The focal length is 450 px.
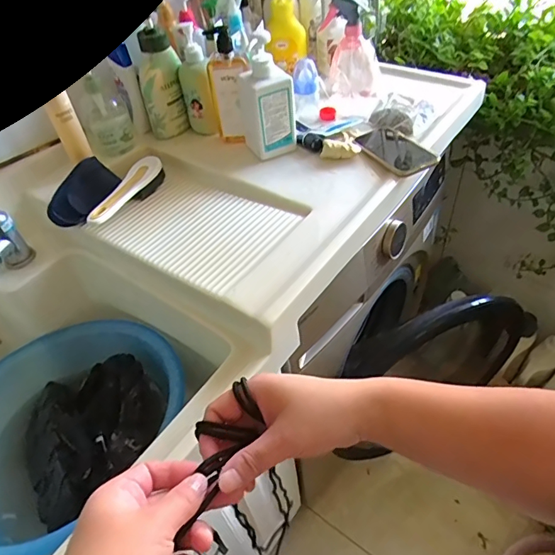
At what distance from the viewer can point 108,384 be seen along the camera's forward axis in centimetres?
69.5

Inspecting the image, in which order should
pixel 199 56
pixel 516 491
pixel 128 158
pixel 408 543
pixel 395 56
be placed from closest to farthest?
pixel 516 491
pixel 199 56
pixel 128 158
pixel 395 56
pixel 408 543

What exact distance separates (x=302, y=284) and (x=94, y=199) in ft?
1.292

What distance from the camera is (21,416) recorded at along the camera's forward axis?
2.424ft

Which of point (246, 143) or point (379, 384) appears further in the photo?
point (246, 143)

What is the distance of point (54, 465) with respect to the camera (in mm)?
634

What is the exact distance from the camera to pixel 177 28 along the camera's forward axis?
30.90 inches

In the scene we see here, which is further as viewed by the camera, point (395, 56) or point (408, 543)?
point (408, 543)

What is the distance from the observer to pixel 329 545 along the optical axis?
1.210 m

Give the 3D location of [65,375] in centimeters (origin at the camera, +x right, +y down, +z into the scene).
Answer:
(-36.5, 16.8, 77.8)

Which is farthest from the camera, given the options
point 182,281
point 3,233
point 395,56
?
point 395,56

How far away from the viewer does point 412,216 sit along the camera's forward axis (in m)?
0.874

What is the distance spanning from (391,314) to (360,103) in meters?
0.495

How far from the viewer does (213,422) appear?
1.064 feet

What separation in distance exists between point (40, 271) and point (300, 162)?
472 mm

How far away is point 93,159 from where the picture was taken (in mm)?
778

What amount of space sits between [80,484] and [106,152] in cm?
55.9

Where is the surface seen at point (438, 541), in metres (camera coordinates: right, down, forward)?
(0.422, 0.689, 1.183)

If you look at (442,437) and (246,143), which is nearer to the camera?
(442,437)

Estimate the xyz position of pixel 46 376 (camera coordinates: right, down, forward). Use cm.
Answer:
(-39.3, 16.9, 77.1)

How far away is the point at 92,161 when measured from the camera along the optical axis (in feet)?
2.548

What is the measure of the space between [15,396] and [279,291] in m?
0.496

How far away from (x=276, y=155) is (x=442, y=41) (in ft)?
1.769
